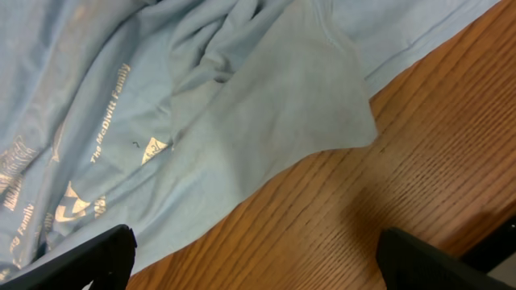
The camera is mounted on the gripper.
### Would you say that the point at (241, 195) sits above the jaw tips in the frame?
Yes

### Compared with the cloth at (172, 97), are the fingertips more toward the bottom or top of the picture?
Bottom

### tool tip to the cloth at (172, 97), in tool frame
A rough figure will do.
Left by 7 centimeters / up by 1 centimeter / forward by 15 centimeters

